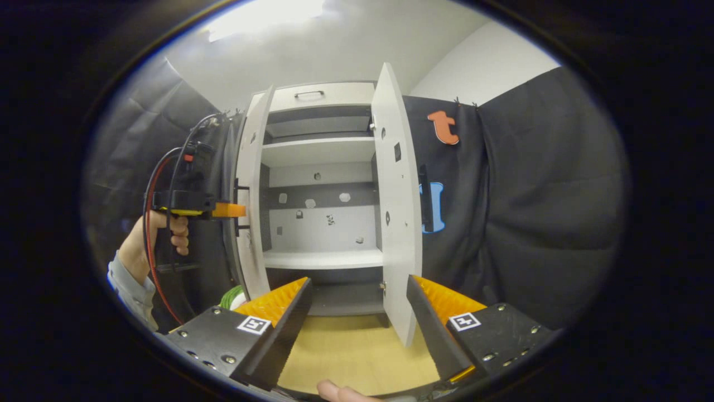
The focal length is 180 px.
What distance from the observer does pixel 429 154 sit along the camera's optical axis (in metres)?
0.764

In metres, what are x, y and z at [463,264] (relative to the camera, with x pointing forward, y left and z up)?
(0.761, -0.546, -0.349)

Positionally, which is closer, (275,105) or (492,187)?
(275,105)

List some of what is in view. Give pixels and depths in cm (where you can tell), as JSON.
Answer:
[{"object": "handle", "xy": [309, 94], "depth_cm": 45.5}, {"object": "tan wooden floor", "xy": [357, 352]}, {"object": "white shoe cabinet", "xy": [321, 145], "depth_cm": 52.3}]

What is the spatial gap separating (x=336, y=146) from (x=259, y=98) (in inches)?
13.18

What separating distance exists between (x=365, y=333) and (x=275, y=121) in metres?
0.921

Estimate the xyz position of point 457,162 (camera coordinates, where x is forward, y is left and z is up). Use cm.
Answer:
(76.3, -49.2, 23.9)

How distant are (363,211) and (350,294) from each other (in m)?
0.395

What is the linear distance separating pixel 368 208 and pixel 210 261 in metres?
0.829

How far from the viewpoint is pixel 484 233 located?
2.430 ft

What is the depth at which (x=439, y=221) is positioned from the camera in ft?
2.517

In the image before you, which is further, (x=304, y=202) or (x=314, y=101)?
(x=304, y=202)

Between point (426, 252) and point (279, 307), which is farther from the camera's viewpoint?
point (426, 252)

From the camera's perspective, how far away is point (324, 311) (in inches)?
20.72

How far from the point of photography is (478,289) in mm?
749

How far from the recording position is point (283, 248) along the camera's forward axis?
0.697m

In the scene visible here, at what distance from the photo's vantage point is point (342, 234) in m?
0.720

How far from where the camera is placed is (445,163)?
763mm
